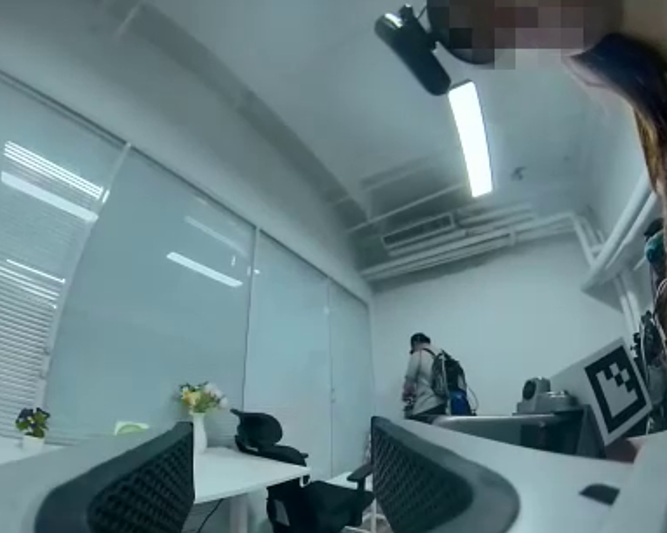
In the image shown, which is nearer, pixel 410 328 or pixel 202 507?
pixel 202 507

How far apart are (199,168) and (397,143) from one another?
6.422 feet

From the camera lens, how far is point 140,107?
1.29m

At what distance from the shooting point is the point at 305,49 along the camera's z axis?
1.76m

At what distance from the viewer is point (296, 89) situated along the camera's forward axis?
2.04 metres

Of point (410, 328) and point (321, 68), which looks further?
point (410, 328)

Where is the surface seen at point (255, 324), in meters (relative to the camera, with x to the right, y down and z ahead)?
(-0.519, 0.392, 1.676)

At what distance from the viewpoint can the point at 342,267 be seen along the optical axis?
10.553ft

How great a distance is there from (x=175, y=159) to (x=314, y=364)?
190.6cm

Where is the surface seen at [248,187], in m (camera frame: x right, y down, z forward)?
(-0.679, -0.664, 2.051)

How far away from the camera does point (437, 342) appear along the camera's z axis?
3.15m

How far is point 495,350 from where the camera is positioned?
2.79 meters

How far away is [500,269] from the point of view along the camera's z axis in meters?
3.18

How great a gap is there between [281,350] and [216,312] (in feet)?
2.03

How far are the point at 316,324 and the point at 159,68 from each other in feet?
8.24

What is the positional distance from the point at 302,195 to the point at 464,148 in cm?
162.7

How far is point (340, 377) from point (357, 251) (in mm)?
1931

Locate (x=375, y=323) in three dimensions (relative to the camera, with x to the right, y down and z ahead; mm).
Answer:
(591, 778, 3640)

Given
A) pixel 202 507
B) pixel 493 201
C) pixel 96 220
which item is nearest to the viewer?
pixel 202 507

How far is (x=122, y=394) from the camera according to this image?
0.83m

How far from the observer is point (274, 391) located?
163.5 centimetres

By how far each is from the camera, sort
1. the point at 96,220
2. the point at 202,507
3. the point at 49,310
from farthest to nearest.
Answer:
the point at 96,220 > the point at 202,507 > the point at 49,310

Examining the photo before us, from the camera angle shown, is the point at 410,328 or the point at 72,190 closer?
the point at 72,190
